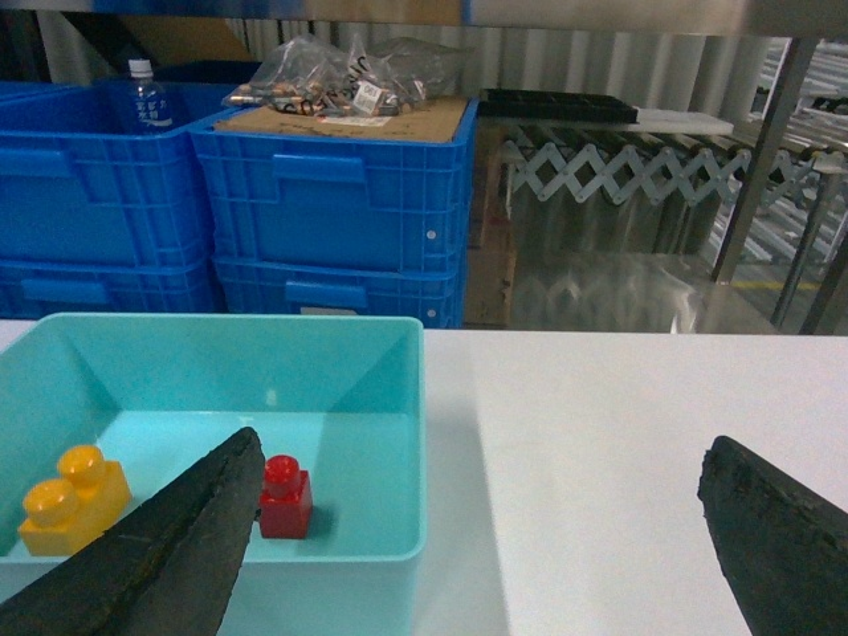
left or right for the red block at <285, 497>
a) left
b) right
a
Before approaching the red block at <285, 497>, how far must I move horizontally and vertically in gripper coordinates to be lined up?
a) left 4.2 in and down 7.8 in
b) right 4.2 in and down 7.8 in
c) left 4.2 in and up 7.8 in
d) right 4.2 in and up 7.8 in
a
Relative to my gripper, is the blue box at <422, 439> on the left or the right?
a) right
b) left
b
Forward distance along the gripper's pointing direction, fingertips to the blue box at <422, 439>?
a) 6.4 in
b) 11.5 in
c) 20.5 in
a
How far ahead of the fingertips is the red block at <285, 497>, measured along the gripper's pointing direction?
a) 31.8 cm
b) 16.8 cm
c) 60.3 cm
b
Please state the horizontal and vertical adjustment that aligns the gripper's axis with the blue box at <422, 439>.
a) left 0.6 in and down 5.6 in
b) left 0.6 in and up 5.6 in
a
